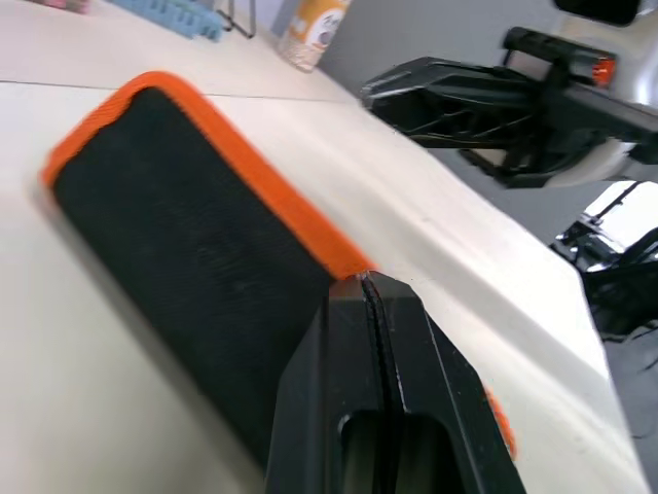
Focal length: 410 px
Input: distance camera the point at 64,147
In millimetres, please.
Output: ~152 mm
Input: how far away is the point at 340,343 from the camera in this shot
In millimetres, please.
Output: ~66 mm
Input: Could you estimate how far the point at 430,239 is from the camera (millimetres)?
Output: ~351 mm
Input: Camera-to-point at 402,342 range (millimetres)?
Output: ~67 mm
Input: whether the point at 575,410 is farther from the viewer than the point at 253,209
Output: yes
Input: The point at 467,272: less than 640 mm from camera?
Output: yes
Input: Please compute the straight-line distance between the point at 340,343 and the point at 64,147. In millimetres, please.
Output: ~144 mm
